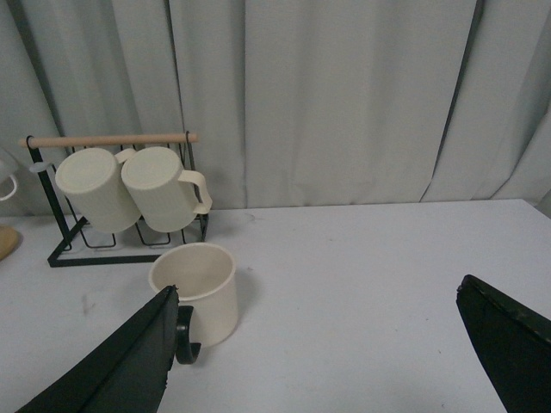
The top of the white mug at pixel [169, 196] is 17.0 centimeters above the table.
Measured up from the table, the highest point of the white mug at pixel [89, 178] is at 17.1 centimeters.
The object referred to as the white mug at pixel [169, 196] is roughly 11.8 centimeters long.
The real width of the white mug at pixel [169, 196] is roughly 8.4 centimeters.
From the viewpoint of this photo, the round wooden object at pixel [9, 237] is 55.5 centimeters away.
